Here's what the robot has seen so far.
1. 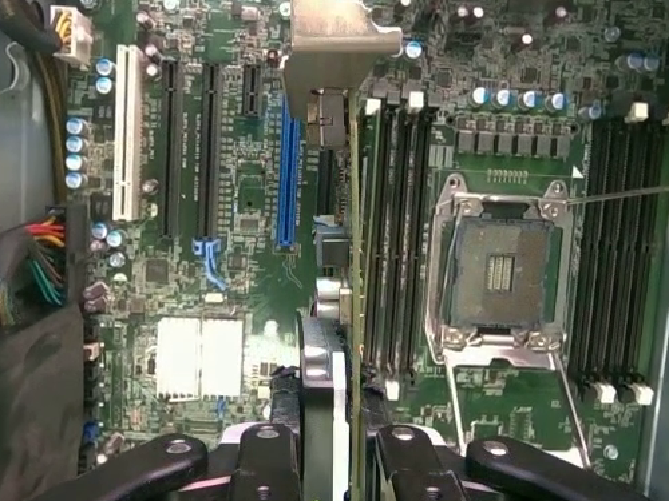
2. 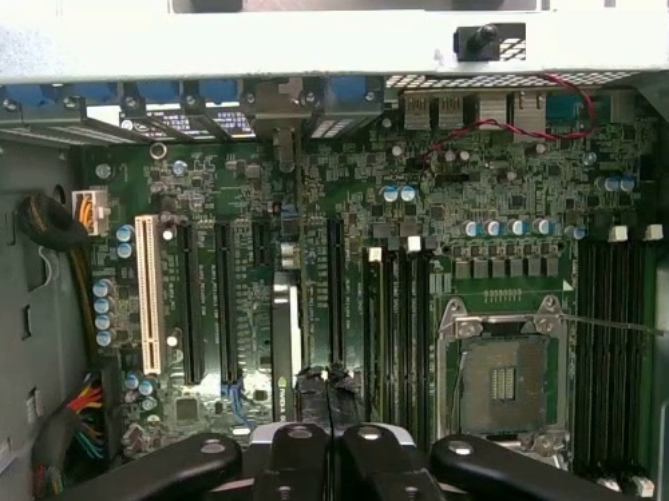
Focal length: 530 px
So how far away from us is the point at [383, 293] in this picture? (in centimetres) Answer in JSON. {"result_cm": 29.8}
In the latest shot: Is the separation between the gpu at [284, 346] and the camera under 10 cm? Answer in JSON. {"result": false}
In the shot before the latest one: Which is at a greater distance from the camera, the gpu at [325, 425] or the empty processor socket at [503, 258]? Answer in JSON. {"result": "empty processor socket"}
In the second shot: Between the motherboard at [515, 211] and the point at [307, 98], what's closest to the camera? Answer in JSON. {"result": "point at [307, 98]"}
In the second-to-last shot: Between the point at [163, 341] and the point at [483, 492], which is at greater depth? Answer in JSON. {"result": "point at [163, 341]"}
